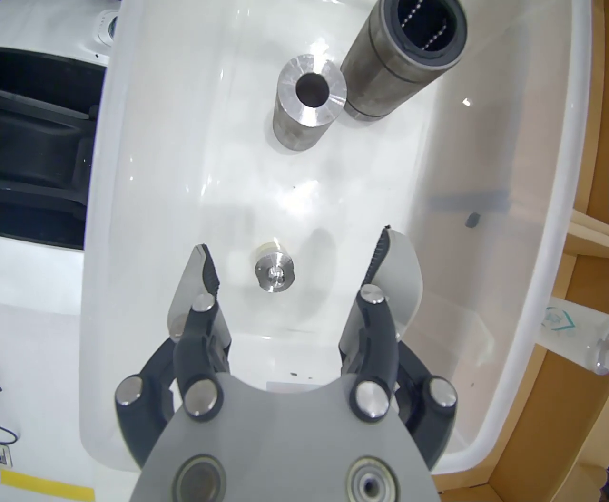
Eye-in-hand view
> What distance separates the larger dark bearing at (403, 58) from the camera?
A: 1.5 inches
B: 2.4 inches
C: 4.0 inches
C
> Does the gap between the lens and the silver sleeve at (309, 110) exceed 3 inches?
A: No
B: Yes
B
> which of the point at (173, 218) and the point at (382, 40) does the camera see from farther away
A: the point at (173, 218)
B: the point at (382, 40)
A
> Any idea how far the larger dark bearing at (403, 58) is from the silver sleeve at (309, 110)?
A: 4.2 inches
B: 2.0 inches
B
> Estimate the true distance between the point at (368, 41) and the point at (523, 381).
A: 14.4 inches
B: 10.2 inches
A
